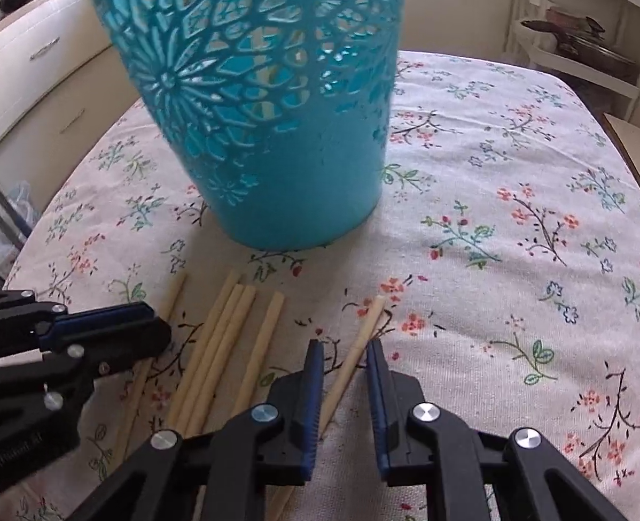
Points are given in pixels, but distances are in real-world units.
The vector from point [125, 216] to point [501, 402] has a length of 24 cm.
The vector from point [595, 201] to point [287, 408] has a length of 22 cm.
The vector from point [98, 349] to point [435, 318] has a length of 14 cm.
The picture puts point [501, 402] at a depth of 10 cm.
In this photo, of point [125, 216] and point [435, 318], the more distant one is point [125, 216].
